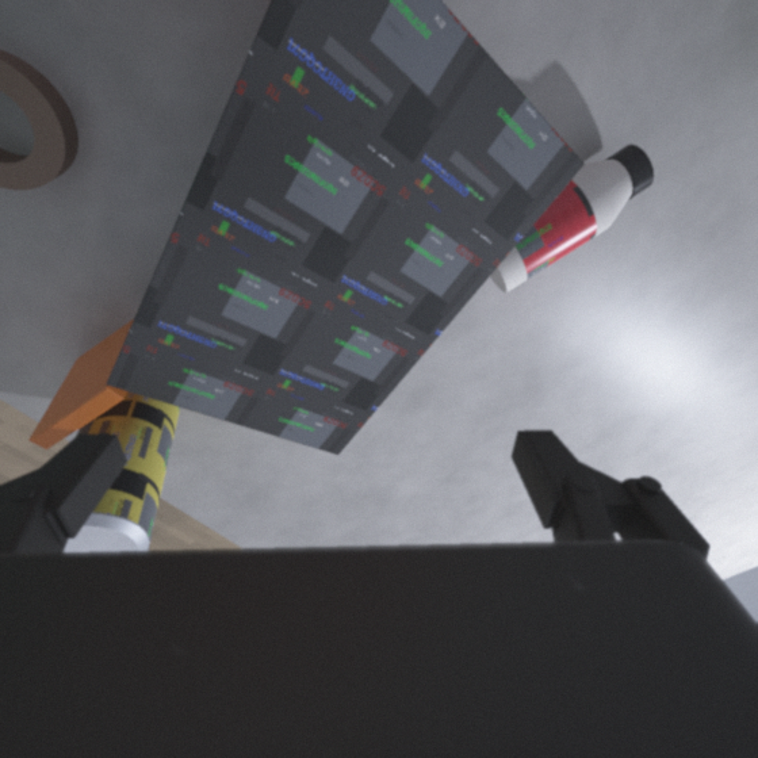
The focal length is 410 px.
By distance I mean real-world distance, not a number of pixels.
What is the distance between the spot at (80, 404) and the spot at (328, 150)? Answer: 7.2 inches
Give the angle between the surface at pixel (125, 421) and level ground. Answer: 90 deg
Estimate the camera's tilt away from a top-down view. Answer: 41 deg
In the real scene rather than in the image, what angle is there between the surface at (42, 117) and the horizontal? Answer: 0 deg
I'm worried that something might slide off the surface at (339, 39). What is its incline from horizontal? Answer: 0 deg
